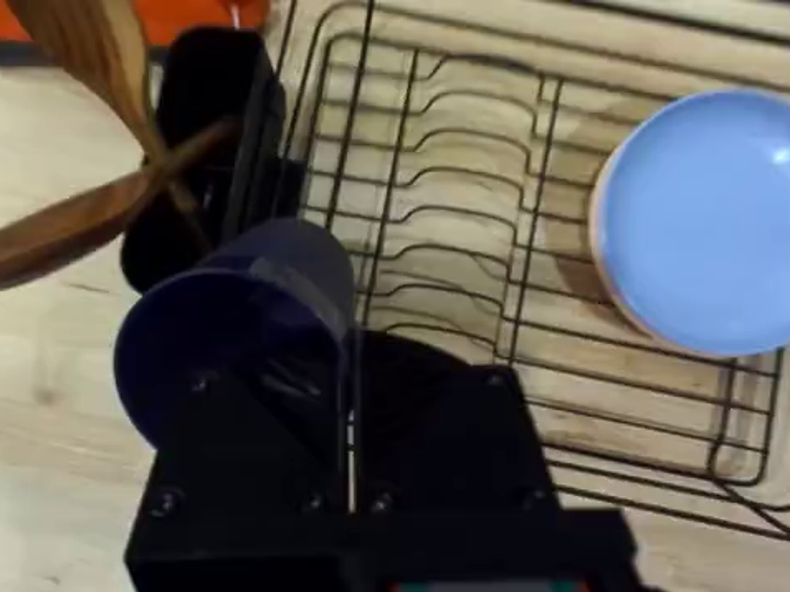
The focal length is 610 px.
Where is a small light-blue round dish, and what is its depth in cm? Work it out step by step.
Location: (724, 200)
Endpoints: (725, 91), (725, 356)
Apparent span = 356 - 91 = 265 px
Real span ~ 17.9 cm
Depth = focal length * real span / apparent span = 610 * 17.9 / 265 = 41.2 cm
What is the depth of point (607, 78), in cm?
46.7
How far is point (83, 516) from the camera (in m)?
0.439
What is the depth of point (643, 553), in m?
0.443
